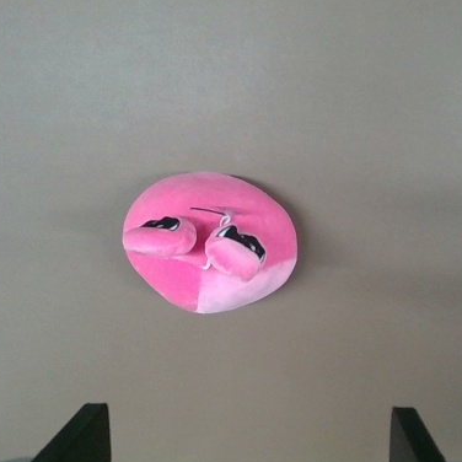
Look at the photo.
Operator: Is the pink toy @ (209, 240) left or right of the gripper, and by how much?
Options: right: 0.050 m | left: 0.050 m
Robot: left: 0.050 m
